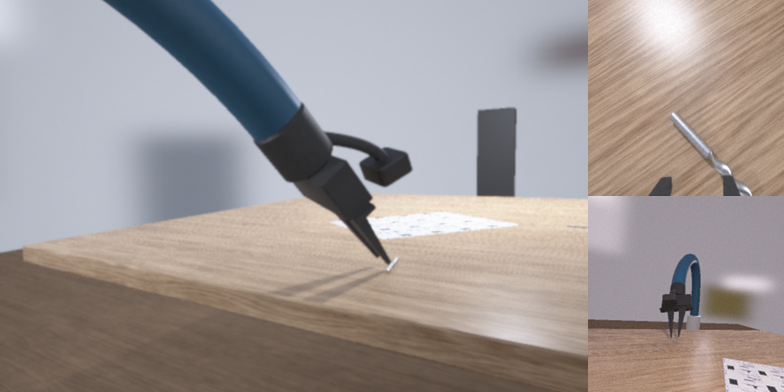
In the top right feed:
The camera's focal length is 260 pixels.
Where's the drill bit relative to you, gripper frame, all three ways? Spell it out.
Right by zero centimetres, up by one centimetre, forward by one centimetre.
